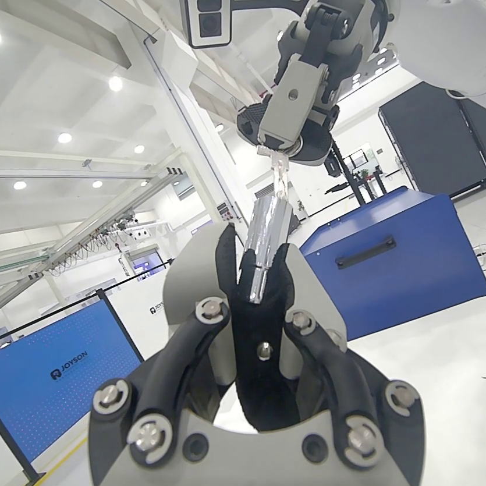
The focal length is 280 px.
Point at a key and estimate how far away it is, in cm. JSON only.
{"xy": [279, 174], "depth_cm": 15.0}
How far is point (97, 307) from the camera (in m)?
3.203
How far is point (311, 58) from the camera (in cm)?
15.2
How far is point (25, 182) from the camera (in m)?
4.681
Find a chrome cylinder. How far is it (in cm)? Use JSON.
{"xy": [264, 229], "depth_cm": 12.6}
